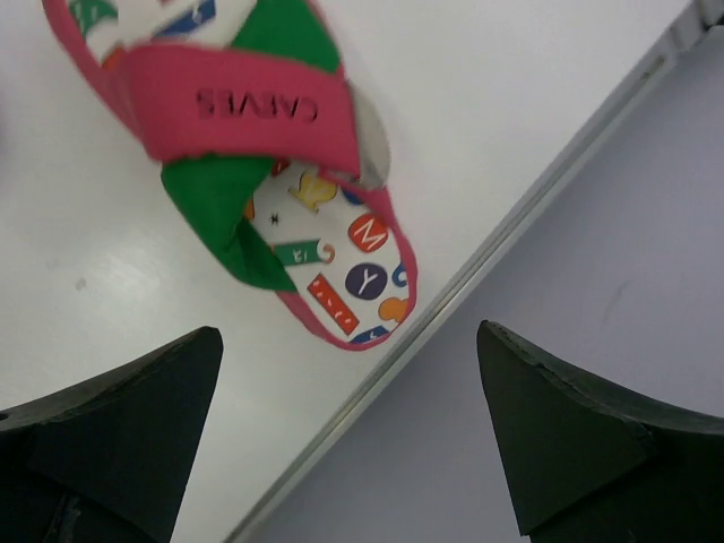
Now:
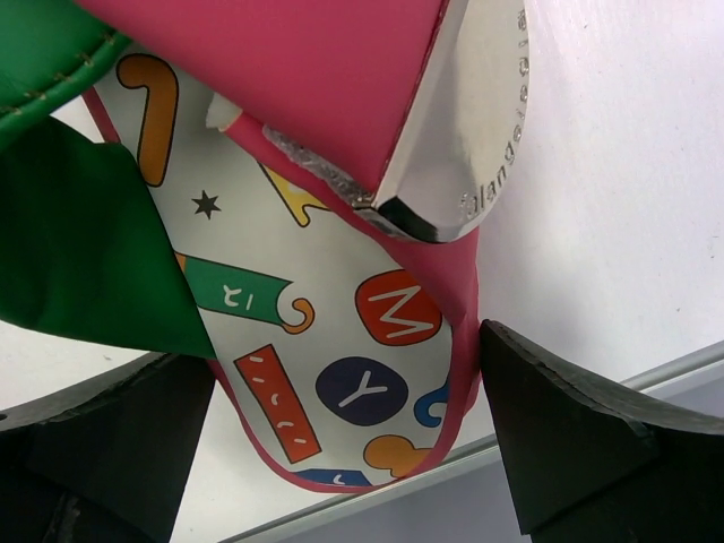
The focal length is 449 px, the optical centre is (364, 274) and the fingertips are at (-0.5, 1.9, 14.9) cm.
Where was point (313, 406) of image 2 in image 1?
[348, 298]
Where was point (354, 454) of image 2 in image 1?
[375, 317]
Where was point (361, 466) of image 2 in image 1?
[380, 322]
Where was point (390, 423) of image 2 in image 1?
[385, 292]
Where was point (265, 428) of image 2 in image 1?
[329, 320]
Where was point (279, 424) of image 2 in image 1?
[336, 315]
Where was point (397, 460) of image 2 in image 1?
[395, 311]
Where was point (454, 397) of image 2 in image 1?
[407, 266]
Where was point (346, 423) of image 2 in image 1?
[366, 301]
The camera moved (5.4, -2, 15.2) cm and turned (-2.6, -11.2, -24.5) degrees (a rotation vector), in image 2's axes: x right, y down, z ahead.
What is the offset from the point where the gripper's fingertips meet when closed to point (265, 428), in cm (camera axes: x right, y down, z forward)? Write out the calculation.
Same point in image 1: (329, 320)
Lens distortion: small
With the camera's turn undone = (329, 320) rotated by (2.6, 11.2, 24.5) degrees = (403, 300)
Parallax in x = 403 - 265 = 138 px
Pixels from centre = 403 - 364 = 39 px
Depth = (focal length * move right - pixels from centre * move ahead) / parallax = (449 * 5.4 - 39 * 15.2) / 138 = (2424.6 - 592.8) / 138 = 1831.8 / 138 = 13.3 cm
Right of the camera = (x - centre x) * depth / focal length = (265 - 364) * 13.3 / 449 = -2.9 cm
Down from the camera = (y - centre y) * depth / focal length = (428 - 274) * 13.3 / 449 = 4.6 cm
From the fingertips = (right, down, depth) - fingertips = (-2.9, 4.6, 13.3) - (-0.5, 1.9, 14.9) = (-2.4, 2.7, -1.6) cm
Between the fingers? maybe
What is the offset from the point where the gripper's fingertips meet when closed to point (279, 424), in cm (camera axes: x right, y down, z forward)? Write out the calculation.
Same point in image 1: (336, 315)
Lens distortion: small
With the camera's turn undone = (336, 315) rotated by (2.6, 11.2, 24.5) degrees = (411, 298)
Parallax in x = 411 - 279 = 132 px
Pixels from centre = 411 - 364 = 47 px
Depth = (focal length * move right - pixels from centre * move ahead) / parallax = (449 * 5.4 - 47 * 15.2) / 132 = (2424.6 - 714.4) / 132 = 1710.2 / 132 = 13.0 cm
Right of the camera = (x - centre x) * depth / focal length = (279 - 364) * 13.0 / 449 = -2.5 cm
Down from the camera = (y - centre y) * depth / focal length = (424 - 274) * 13.0 / 449 = 4.3 cm
From the fingertips = (right, down, depth) - fingertips = (-2.5, 4.3, 13.0) - (-0.5, 1.9, 14.9) = (-2.0, 2.4, -1.9) cm
Between the fingers? maybe
